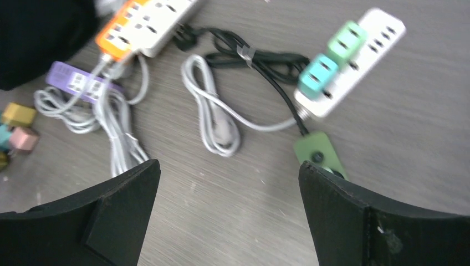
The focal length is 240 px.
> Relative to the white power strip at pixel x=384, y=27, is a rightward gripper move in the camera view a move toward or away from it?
toward
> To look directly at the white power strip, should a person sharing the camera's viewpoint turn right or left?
right
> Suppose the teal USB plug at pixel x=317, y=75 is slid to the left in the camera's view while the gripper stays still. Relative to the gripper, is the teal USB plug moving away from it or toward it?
toward it
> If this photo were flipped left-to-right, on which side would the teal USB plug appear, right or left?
left
